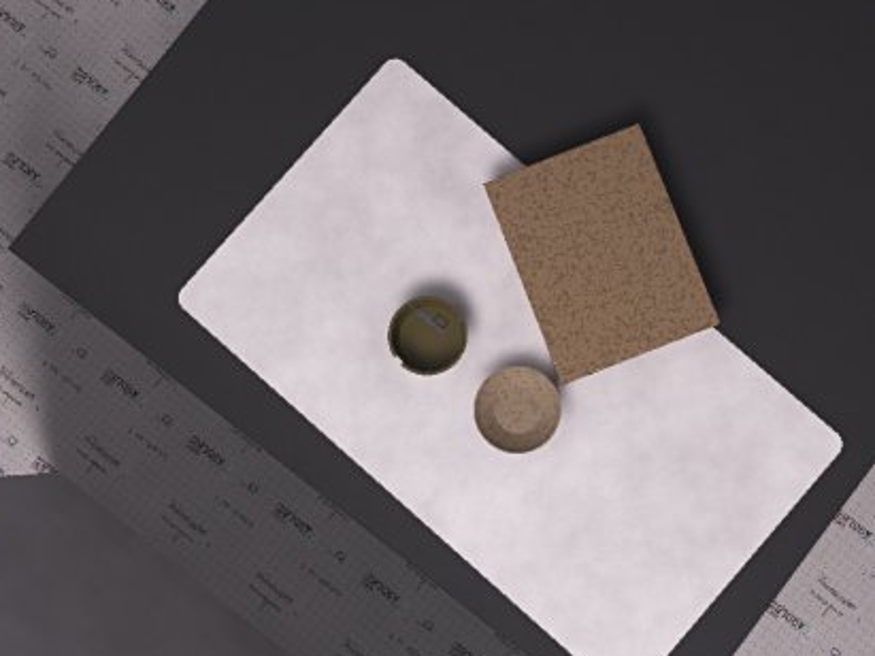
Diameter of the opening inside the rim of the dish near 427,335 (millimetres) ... 72
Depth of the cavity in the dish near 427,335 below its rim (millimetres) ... 27
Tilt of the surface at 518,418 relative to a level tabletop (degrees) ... 0
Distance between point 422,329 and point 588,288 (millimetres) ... 176
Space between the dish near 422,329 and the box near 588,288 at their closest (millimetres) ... 67
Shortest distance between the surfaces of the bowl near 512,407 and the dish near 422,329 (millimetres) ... 32
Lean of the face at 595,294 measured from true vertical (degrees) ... 90
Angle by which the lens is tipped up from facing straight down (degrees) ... 8
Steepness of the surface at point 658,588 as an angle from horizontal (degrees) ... 0
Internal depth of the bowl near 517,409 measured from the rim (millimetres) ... 17
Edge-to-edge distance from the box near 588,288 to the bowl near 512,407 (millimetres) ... 7
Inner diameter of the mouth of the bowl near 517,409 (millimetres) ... 85
